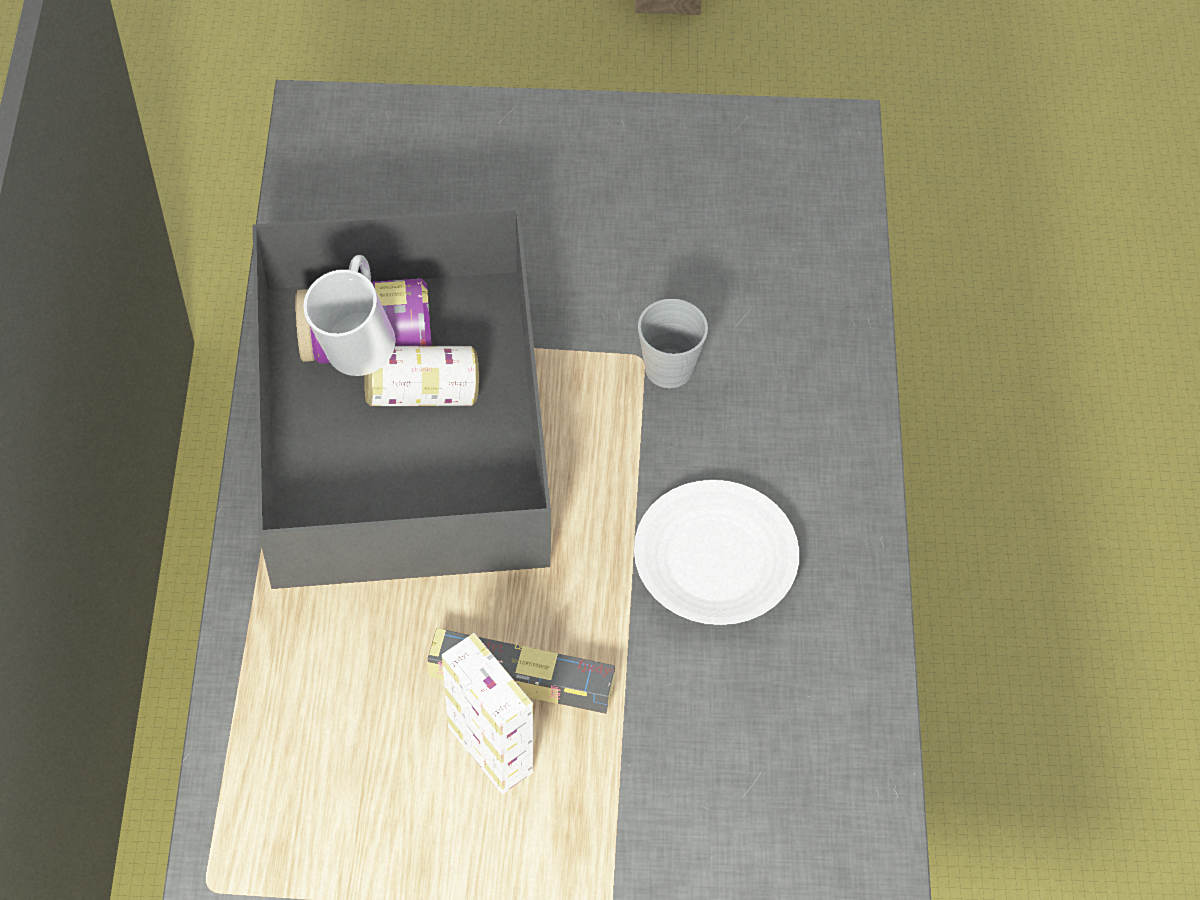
1. Which object, the cup at <671, 341> or pixel <232, 349>, has more distance to the camera?
pixel <232, 349>
2. Does the box at <539, 672> fall at a range of less than 3 m from the camera?
Yes.
3. Estimate the distance that separates the mug at <345, 313> and the cup at <671, 341>. I need it in meters. A rough figure will do.
0.4
4. I want to know how far pixel <352, 222> is from the box at <539, 672>. I need it in meters. A rough figure will do.
0.6
5. Depth reading at the mug at <345, 313> in meters? A rough figure will do.
2.3
6. For this image, determine the depth of pixel <271, 251>. I need it in meters. A rough figure will do.
2.4
